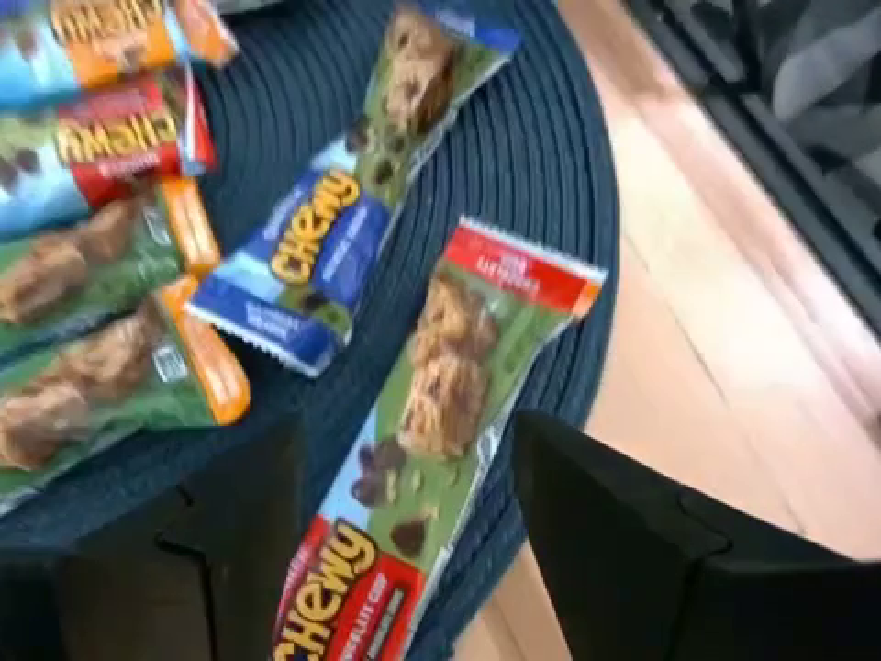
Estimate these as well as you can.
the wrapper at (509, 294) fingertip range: 6.8 cm.
